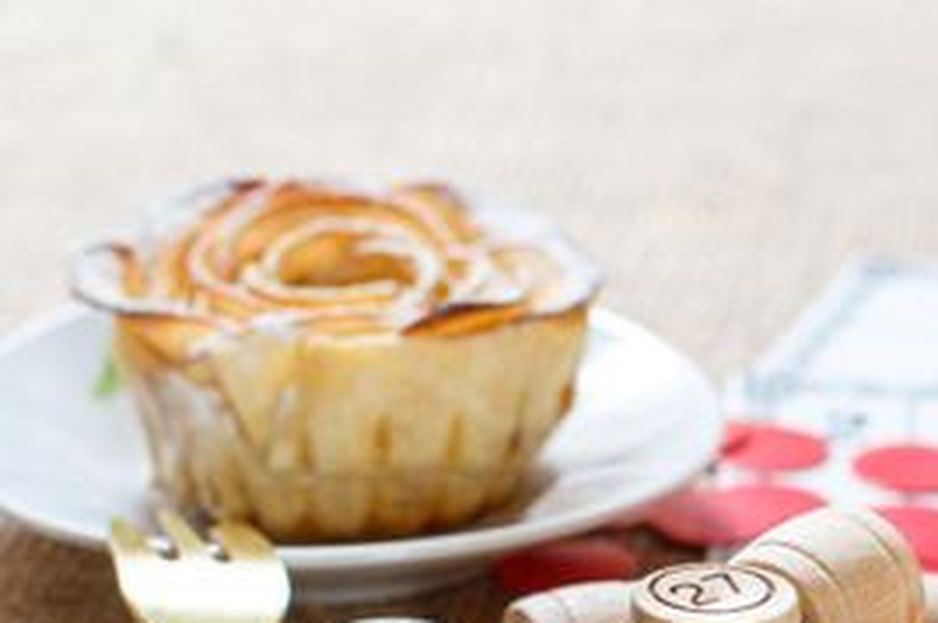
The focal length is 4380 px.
the rose-shaped pastry_width (inches): 3
depth reading for the red plastic chip at pixel (915, 470) (inches): 32
measured depth of the rose-shaped pastry (inches): 29
